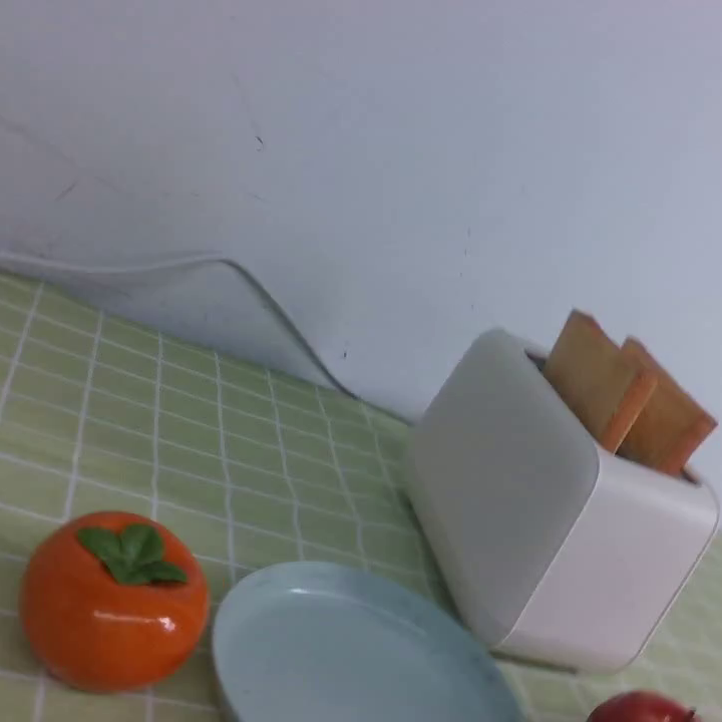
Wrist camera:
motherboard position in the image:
motherboard not found
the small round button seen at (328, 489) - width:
no small round button in this image
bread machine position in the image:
(540, 501)
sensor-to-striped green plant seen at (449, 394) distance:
not found
